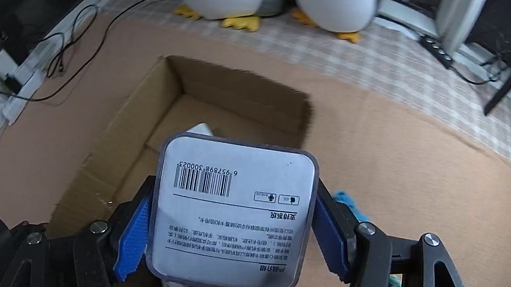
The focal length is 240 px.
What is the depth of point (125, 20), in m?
0.423
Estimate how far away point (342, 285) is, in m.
0.161
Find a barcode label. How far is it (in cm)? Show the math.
Position in the image: (190, 179)
Edge pixels: (175, 175), (229, 185)
Size in pixels = sqrt((229 - 175)^2 + (185 - 175)^2) = 55 px
Real size: about 2.2 cm
Distance = focal length * real size / size in pixels = 240 * 2.2 / 55 = 9.6 cm
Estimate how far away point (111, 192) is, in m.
0.235
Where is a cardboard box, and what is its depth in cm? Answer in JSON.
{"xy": [184, 93], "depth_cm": 29.1}
